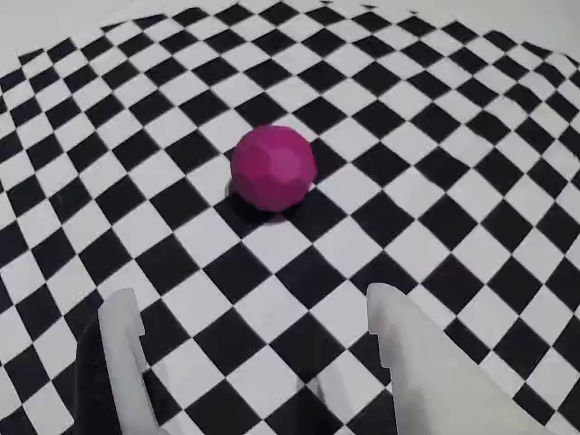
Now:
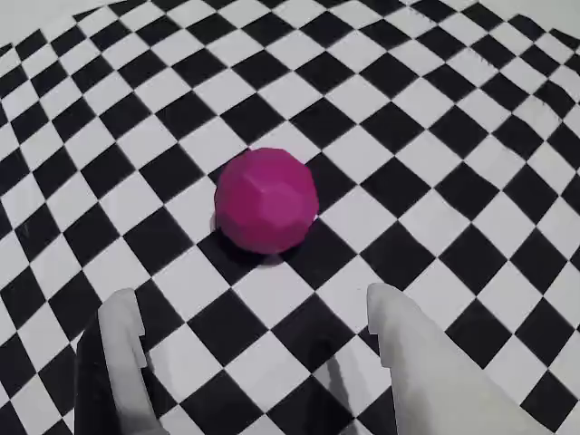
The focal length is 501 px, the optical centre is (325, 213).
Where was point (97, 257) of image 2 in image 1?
[125, 217]
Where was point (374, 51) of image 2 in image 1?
[364, 60]
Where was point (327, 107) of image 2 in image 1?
[324, 103]
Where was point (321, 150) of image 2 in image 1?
[318, 136]
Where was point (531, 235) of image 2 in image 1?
[499, 204]
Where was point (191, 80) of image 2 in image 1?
[209, 81]
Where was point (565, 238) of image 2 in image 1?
[531, 207]
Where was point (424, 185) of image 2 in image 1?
[405, 163]
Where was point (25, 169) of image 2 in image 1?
[60, 150]
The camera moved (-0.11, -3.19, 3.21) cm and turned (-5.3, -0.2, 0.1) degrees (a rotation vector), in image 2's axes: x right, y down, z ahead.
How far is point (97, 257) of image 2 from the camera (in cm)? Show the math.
Match in image 1: (125, 217)
Lens distortion: too large to triangulate
Depth by eye ≈ 16.3 cm
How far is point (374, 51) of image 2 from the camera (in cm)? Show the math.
Match in image 1: (364, 60)
Lens distortion: too large to triangulate
Depth by eye ≈ 21.8 cm
